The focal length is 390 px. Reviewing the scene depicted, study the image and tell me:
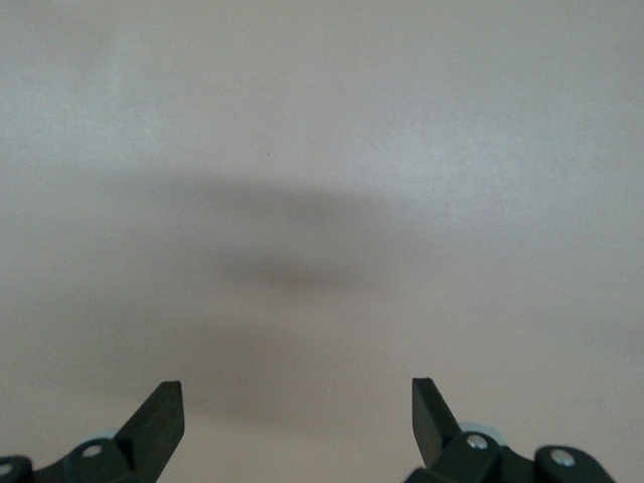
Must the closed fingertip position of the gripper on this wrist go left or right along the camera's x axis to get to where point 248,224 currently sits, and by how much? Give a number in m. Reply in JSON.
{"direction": "left", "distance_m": 0.083}

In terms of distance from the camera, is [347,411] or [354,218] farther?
[347,411]

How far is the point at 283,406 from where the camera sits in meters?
0.51

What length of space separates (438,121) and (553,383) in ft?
1.09

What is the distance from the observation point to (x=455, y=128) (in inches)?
16.83

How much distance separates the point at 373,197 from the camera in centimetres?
45.2

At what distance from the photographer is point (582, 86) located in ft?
1.32

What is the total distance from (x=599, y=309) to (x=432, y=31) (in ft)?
1.18

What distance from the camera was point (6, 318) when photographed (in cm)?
55.0

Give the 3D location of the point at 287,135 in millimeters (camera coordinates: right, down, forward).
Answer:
(-44, -126, 456)

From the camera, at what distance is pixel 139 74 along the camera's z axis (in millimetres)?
471

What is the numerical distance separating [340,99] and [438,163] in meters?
0.13

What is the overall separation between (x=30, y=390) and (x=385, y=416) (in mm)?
510

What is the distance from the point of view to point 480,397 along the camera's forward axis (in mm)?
467

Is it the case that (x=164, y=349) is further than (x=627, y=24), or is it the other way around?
(x=164, y=349)

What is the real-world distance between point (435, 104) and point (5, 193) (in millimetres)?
568

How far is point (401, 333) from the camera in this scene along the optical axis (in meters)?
0.47

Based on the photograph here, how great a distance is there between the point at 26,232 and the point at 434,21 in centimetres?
58.1

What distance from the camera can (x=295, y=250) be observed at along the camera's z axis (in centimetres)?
47.4

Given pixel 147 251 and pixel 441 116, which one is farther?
pixel 147 251

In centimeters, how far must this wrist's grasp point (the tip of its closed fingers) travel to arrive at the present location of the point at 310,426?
38.6

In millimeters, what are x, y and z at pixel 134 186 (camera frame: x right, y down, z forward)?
(-242, -72, 493)

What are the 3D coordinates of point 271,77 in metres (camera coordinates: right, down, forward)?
(-0.062, -0.191, 0.449)

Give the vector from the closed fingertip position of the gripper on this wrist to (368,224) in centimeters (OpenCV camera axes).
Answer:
(6.3, -8.1, 29.3)

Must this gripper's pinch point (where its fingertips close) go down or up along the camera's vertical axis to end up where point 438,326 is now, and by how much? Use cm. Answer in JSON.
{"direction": "down", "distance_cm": 4.0}
